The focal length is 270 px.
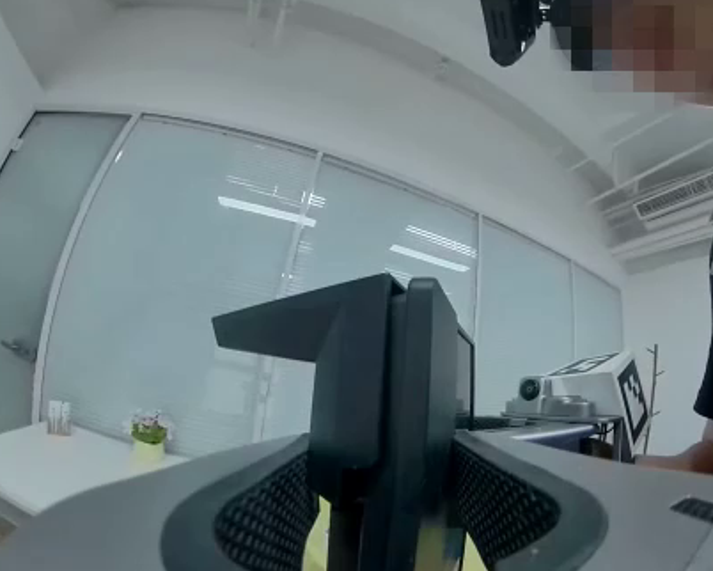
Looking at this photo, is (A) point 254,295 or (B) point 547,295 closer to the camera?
(A) point 254,295

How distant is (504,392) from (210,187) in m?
1.919

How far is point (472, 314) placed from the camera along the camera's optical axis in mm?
1408

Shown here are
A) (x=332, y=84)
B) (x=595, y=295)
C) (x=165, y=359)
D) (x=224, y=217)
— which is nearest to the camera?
(x=165, y=359)

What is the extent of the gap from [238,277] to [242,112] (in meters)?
0.921

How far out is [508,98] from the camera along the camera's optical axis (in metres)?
1.702

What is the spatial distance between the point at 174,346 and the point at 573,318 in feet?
8.210

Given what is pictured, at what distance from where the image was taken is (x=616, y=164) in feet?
5.217

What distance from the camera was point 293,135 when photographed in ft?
4.390

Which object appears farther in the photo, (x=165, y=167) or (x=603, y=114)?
(x=603, y=114)

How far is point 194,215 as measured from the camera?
114.7 cm

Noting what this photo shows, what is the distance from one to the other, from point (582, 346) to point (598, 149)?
1670 mm

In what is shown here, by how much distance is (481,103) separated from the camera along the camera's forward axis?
1.825 meters

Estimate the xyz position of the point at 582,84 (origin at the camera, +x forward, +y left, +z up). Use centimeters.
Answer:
(123.5, -151.1, 144.6)

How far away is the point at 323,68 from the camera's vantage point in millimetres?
1497

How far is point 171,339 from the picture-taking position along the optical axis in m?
1.016

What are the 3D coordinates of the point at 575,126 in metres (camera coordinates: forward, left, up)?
(1.534, -1.666, 1.288)

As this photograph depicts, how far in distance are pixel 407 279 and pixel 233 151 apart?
3.635 ft

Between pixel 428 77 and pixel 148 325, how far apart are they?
238.2 cm

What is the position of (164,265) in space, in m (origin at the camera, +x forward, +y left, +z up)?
(1.069, 0.850, 0.098)

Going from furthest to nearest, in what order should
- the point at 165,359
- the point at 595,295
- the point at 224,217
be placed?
the point at 595,295
the point at 224,217
the point at 165,359

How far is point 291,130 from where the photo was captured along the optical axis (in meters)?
1.342
